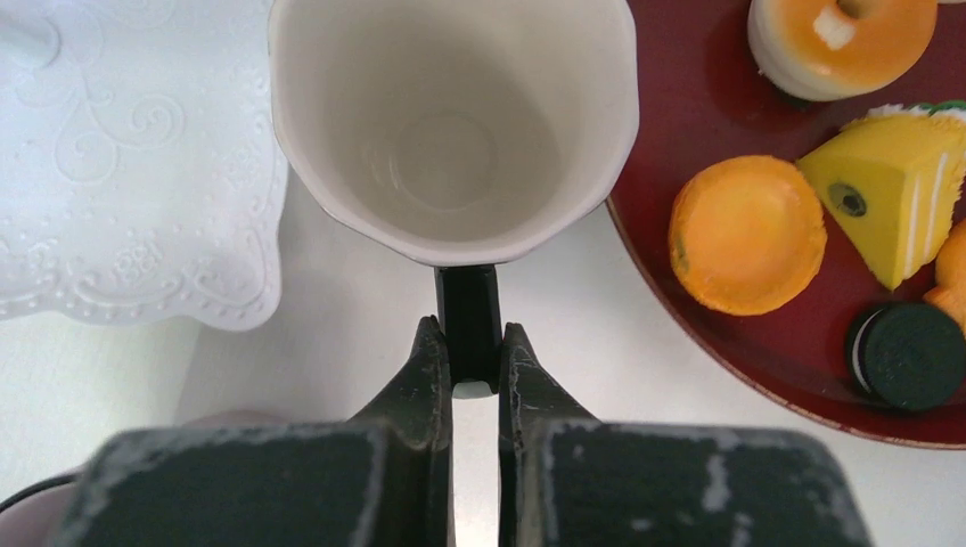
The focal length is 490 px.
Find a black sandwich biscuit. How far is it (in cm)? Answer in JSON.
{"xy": [908, 356], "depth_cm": 20.3}
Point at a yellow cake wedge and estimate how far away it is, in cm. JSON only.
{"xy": [901, 199], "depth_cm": 18.8}
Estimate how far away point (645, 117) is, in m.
0.212
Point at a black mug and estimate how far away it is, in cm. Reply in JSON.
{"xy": [451, 125], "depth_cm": 14.5}
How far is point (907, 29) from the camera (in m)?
0.185
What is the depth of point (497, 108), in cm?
13.7
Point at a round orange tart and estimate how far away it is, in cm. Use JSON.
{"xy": [747, 234], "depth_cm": 18.8}
